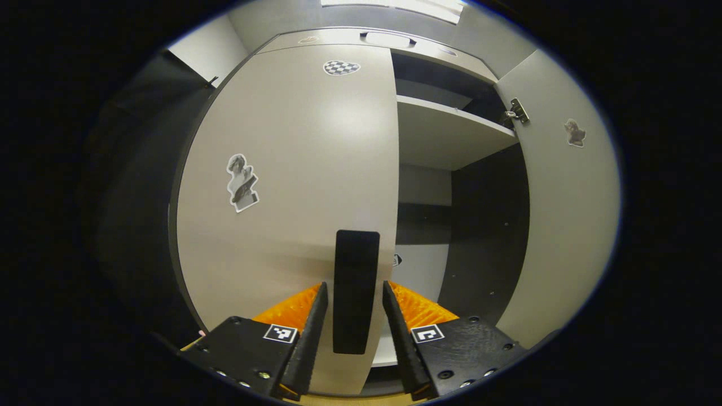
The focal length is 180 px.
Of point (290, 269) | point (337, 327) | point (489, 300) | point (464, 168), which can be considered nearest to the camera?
point (337, 327)

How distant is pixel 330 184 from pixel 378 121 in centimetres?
8.4

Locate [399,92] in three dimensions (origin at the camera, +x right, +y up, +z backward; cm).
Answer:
(8.4, 27.6, -30.8)

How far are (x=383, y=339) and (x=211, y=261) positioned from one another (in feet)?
1.105

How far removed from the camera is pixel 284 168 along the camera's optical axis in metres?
0.143

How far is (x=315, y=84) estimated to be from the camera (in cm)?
15.5

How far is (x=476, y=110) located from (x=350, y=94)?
305 millimetres

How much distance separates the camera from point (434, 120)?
0.210 metres

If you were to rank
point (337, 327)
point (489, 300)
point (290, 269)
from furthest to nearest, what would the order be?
1. point (489, 300)
2. point (290, 269)
3. point (337, 327)

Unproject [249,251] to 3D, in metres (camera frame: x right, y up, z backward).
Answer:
(-0.097, -0.045, -0.133)

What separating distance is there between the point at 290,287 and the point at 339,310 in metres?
0.053

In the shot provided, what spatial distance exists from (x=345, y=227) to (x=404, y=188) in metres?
0.301

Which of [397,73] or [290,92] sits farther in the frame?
[397,73]

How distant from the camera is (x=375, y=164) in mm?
151

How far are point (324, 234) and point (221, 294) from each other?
0.459 feet

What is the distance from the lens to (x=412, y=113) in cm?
20.1

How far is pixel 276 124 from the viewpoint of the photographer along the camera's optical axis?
0.146 metres

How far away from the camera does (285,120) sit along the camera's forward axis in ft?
0.482

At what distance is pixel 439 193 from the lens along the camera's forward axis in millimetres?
420

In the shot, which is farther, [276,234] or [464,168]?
[464,168]

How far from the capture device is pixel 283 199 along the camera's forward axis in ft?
0.461

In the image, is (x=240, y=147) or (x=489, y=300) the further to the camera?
(x=489, y=300)

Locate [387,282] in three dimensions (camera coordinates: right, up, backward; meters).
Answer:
(0.022, -0.071, -0.133)
